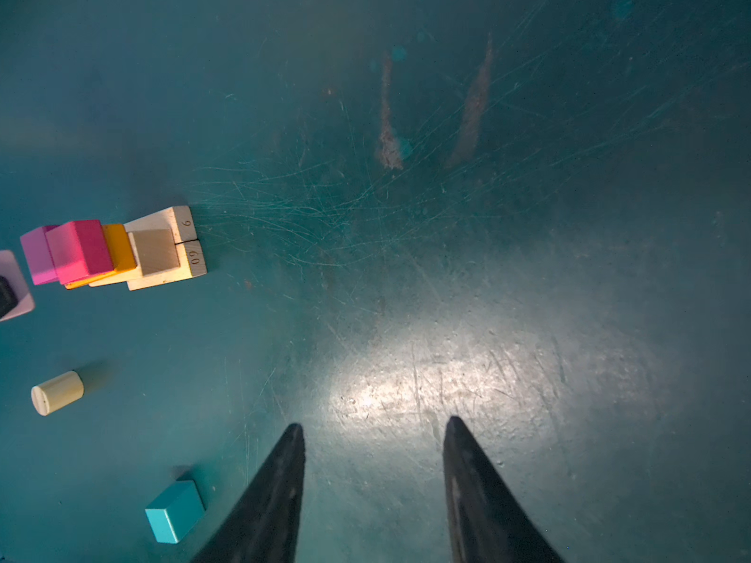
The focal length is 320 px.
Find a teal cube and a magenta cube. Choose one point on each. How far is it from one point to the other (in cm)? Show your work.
Teal cube: pixel (176, 509), depth ≈ 27.5 cm
Magenta cube: pixel (78, 249), depth ≈ 17.9 cm
Offset across the image ≈ 20.8 cm
Depth offset = 27.5 − 17.9 = 9.6 cm
Total distance = √(offset across the image² + depth offset²) = √(20.8² + 9.6²) = 22.9 cm
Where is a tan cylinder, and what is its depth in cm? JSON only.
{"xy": [60, 391], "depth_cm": 32.1}
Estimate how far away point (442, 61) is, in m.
0.16
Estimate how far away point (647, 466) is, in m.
0.16
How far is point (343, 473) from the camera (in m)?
0.23
